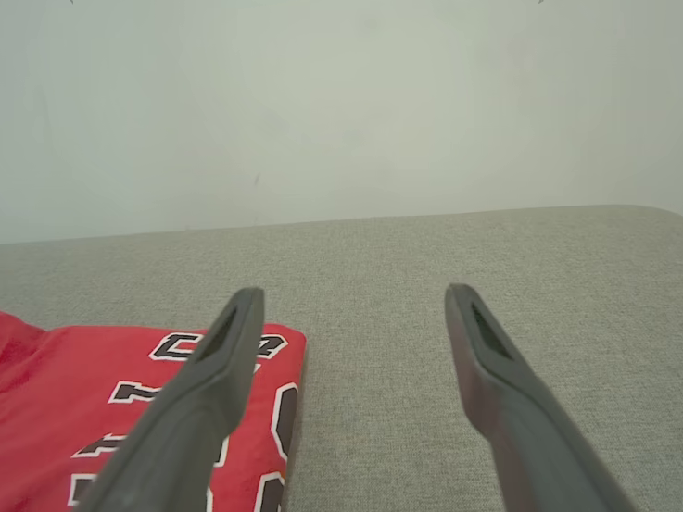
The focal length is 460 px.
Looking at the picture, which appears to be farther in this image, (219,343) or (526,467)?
(219,343)

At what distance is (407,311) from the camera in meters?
0.314

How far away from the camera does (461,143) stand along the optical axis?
2.045 ft

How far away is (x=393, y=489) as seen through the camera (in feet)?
0.666

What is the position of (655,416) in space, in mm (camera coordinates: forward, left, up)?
(220, -163, -83)

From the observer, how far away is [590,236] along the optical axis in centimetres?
41.0

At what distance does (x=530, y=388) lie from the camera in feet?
0.256

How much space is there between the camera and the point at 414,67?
59.0 centimetres

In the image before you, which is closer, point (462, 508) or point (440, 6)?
point (462, 508)

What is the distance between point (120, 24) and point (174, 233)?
0.300 m

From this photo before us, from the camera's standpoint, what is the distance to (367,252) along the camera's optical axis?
401 millimetres

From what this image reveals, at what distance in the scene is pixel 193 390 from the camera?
0.263ft

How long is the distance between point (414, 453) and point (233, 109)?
533 mm

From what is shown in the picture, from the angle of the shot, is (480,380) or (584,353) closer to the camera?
(480,380)

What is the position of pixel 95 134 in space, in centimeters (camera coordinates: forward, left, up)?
(65.2, 33.3, 16.5)

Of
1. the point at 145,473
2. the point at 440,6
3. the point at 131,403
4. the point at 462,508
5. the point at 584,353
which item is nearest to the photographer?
the point at 145,473

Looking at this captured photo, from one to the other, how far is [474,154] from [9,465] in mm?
589

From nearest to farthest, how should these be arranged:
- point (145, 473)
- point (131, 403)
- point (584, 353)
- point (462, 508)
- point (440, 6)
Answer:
point (145, 473) < point (462, 508) < point (131, 403) < point (584, 353) < point (440, 6)

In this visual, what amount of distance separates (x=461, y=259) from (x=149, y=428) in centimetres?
33.4

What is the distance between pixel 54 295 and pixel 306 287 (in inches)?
8.20

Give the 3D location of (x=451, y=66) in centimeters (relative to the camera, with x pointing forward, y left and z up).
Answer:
(58.6, -14.1, 24.1)

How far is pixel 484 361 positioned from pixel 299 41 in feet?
1.912

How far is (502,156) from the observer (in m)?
0.627
